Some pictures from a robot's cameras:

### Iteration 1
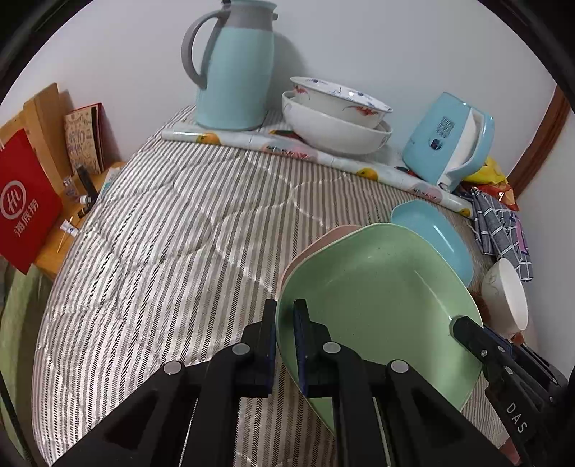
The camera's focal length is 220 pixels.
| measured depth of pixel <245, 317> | 17.6 cm |
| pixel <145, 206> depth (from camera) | 21.6 cm |

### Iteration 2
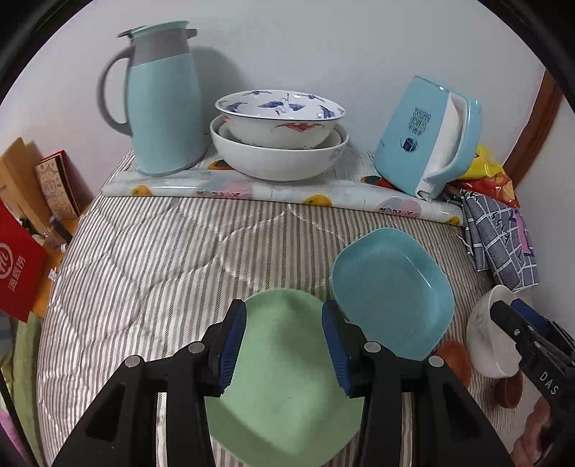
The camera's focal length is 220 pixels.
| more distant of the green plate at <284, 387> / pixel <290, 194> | pixel <290, 194> |
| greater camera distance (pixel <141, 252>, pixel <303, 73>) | pixel <303, 73> |
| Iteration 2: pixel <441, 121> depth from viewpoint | 21.3 cm |
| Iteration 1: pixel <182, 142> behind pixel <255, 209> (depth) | 4.5 cm |

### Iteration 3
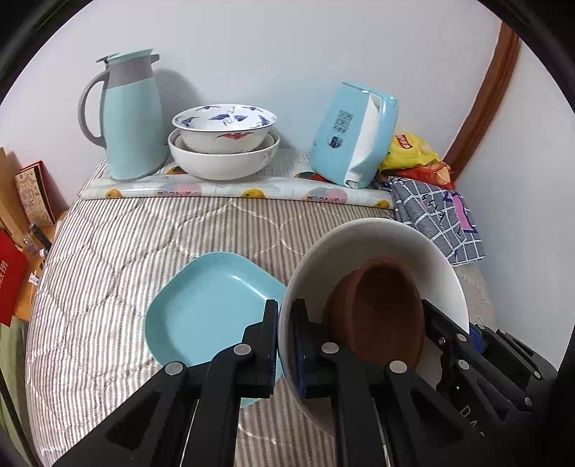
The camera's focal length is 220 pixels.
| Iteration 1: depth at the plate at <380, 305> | 14.6 cm |
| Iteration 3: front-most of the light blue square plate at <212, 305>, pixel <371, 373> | pixel <371, 373> |
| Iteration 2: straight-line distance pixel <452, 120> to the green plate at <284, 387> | 37.5 cm |
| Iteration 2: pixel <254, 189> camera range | 26.8 cm |
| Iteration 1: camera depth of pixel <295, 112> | 27.1 cm |
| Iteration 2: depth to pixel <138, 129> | 22.7 cm |
